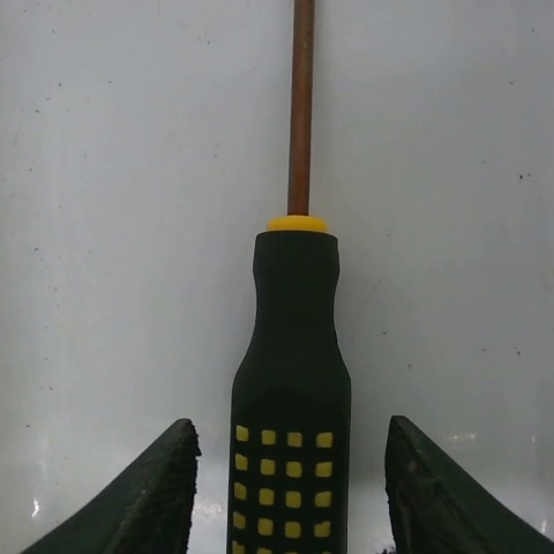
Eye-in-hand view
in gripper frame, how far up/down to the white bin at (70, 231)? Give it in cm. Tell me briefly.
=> Move 3.1 cm up.
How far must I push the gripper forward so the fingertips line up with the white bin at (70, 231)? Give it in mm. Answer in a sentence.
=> Counting only the direction the gripper points, the white bin at (70, 231) is ahead of the jaw tips by 44 mm.
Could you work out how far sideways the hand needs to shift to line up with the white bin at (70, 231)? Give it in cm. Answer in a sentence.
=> The left-right offset of the white bin at (70, 231) with respect to the end effector is 6.0 cm left.
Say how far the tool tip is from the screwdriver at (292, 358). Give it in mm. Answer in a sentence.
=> Measured at the fingertips, my distance to the screwdriver at (292, 358) is 21 mm.
